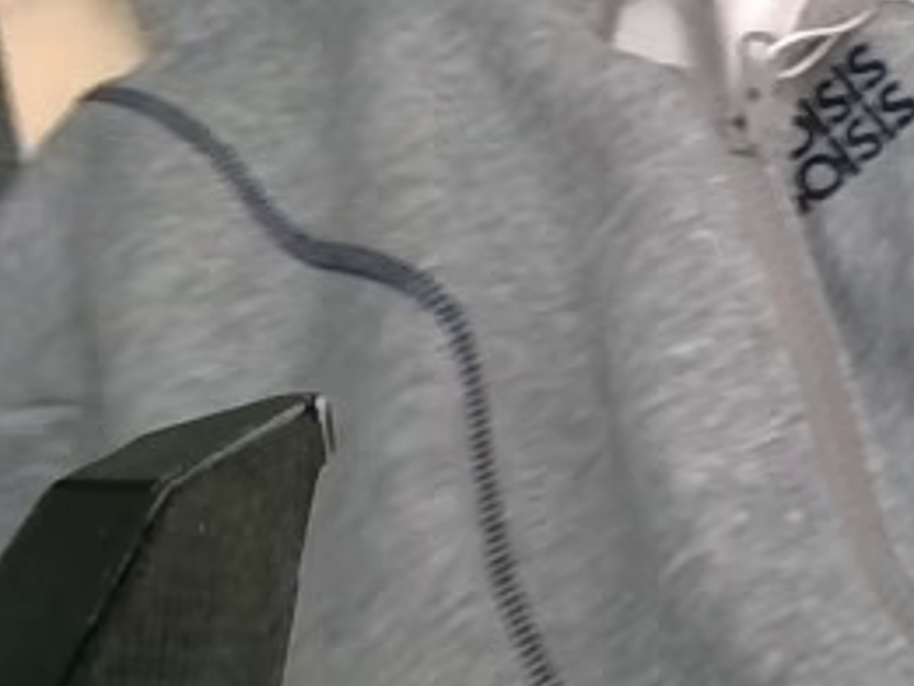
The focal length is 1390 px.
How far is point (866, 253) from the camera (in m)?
0.29
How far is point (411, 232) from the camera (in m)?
0.27
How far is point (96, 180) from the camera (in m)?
0.29
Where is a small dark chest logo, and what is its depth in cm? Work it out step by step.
Position in the image: (842, 127)
Edge pixels: (805, 95), (868, 162)
Span in pixels = sqrt((868 - 805)**2 + (162 - 95)**2) = 92 px
Physical span ~ 2.1 cm
Depth = focal length * physical span / span in pixels = 1390 * 2.1 / 92 = 31.7 cm
